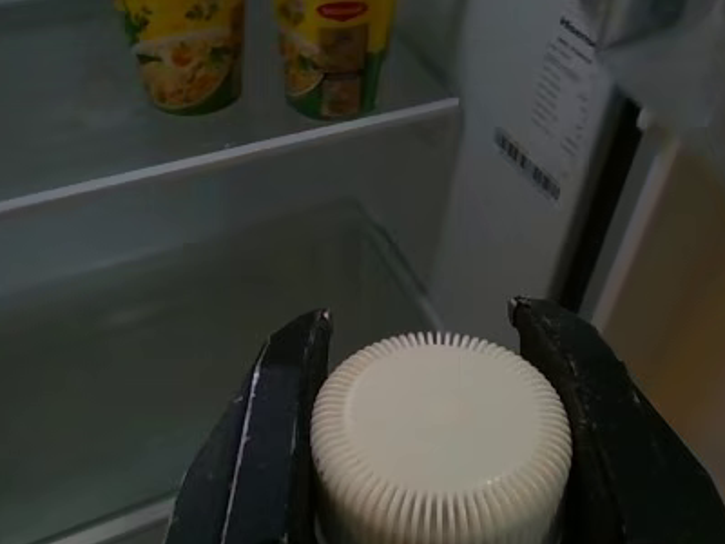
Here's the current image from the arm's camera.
- How far off is the surface at x=455, y=251 from the surface at x=173, y=48? [millimetres]
= 271
- does the surface at x=214, y=439 exceed 190 millimetres in distance from the camera
Yes or no?
= No.
- Range to the surface at x=580, y=358? [millimetres]
= 88
- Quick check: how far is the surface at x=608, y=401 from the surface at x=580, y=358? [millimetres]
= 8
- For this image, is the surface at x=173, y=48 less than 200 millimetres away from the camera? Yes or no?
= No.
- the depth at the surface at x=455, y=251? [millimetres]
= 583
